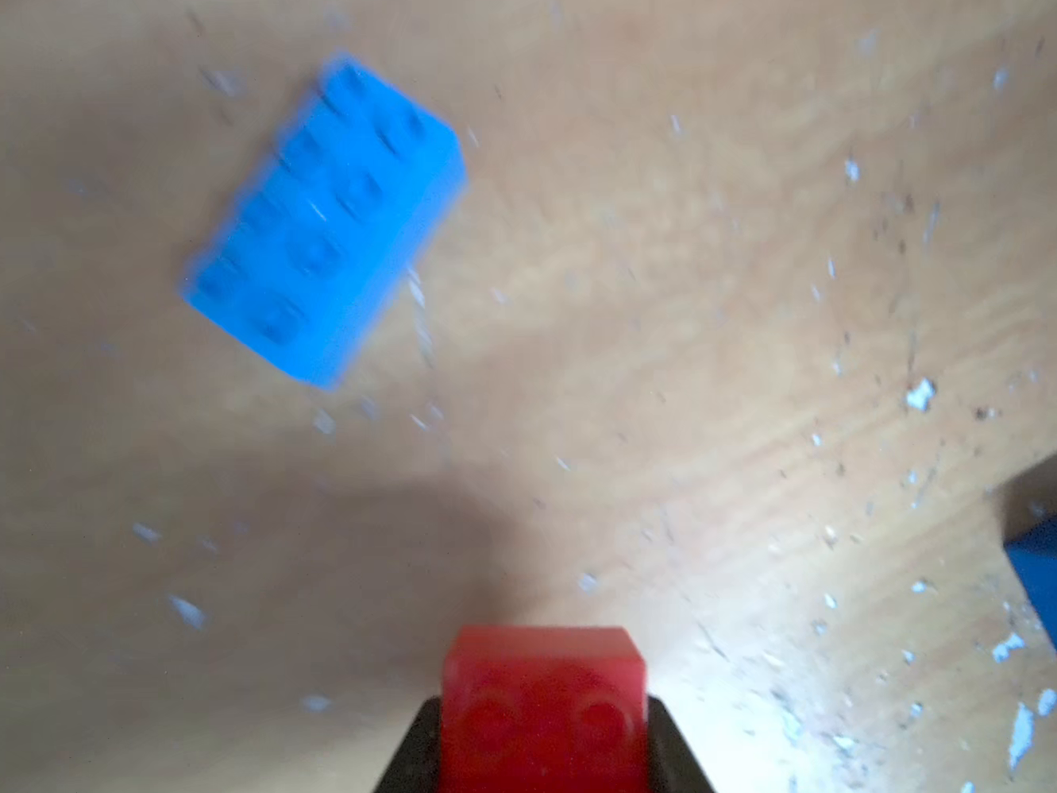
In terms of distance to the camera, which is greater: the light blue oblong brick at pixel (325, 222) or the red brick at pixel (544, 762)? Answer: the light blue oblong brick
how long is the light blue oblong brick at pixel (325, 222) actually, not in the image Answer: approx. 2.5 inches
